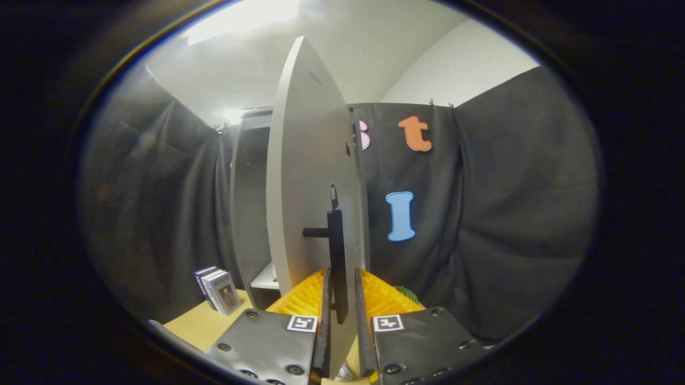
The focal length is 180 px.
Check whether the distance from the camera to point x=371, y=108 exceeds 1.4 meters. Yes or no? no
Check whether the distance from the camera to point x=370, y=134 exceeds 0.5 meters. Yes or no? yes
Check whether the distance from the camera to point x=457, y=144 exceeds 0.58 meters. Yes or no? yes
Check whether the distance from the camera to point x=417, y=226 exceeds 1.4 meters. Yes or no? no
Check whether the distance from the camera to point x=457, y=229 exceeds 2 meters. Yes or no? no
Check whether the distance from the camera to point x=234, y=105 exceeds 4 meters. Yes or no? no
